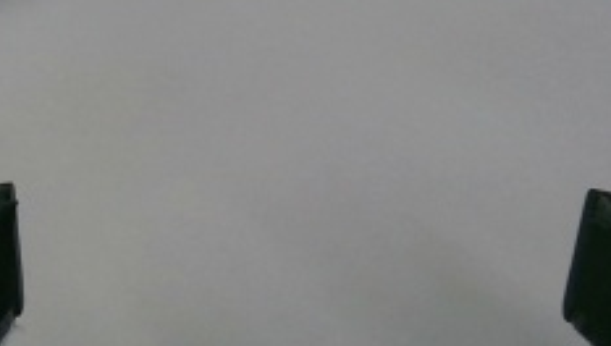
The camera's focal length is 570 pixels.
Tell me whether point <405, 226> is closer to the camera than point <439, 108>. Write 1 for yes and 0 for no. Answer: 1
Let me know the depth of point <460, 218>. Answer: 209 millimetres
Along the viewing direction, how far away is point <108, 279>? Answer: 195 millimetres
please estimate depth for point <59, 187> Answer: 225 millimetres
Which of the two, point <171, 190> or point <45, 19>, is further from the camera? Answer: point <45, 19>
